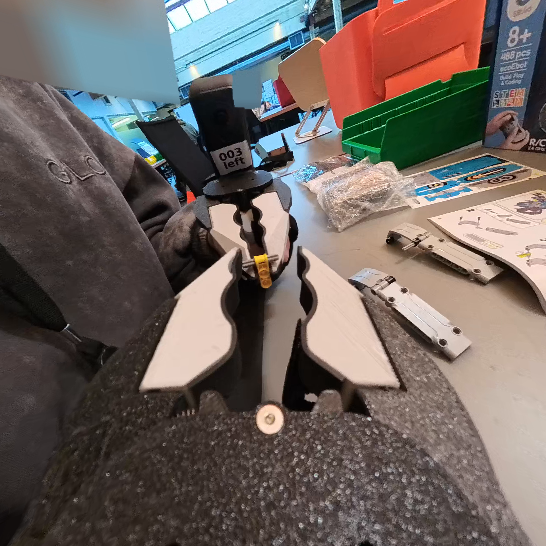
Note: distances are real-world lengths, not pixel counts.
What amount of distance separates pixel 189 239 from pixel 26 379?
8.21 inches

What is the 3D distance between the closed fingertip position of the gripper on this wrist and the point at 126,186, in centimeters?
30.4

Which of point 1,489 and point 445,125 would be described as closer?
point 1,489

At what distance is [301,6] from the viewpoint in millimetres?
4845

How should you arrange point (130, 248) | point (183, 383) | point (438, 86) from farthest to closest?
point (438, 86) → point (130, 248) → point (183, 383)

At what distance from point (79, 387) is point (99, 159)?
278 mm

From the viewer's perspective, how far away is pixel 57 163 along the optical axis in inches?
8.43

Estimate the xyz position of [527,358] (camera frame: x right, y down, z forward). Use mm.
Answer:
(180, 60, 162)

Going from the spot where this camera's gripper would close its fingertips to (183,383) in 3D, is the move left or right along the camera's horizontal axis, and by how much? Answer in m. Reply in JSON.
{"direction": "left", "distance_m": 0.024}

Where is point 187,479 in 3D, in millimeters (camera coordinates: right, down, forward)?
(-16, 39, 43)

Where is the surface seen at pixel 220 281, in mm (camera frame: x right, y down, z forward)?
(-23, 4, 102)

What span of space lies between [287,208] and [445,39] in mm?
708

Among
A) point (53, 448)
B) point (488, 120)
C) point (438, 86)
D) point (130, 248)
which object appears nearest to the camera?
point (53, 448)

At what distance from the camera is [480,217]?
28.3 centimetres

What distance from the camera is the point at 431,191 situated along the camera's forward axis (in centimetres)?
37.3

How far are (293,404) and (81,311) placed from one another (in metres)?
0.198

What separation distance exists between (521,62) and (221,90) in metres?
0.448

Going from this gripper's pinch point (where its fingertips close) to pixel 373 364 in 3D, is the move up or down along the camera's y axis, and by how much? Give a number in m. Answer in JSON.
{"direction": "down", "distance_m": 0.042}

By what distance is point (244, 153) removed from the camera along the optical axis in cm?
23.9

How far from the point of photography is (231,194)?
0.219 m

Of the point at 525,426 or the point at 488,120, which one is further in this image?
the point at 488,120

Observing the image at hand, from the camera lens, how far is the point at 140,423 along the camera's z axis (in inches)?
2.14

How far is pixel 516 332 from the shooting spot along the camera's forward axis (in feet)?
0.578

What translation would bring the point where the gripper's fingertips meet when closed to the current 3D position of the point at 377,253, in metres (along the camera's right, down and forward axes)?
(0.137, -0.010, 0.147)

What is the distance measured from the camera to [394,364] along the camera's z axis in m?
0.067

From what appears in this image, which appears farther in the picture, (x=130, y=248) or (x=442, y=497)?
(x=130, y=248)

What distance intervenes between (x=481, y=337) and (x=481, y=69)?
2.072 feet
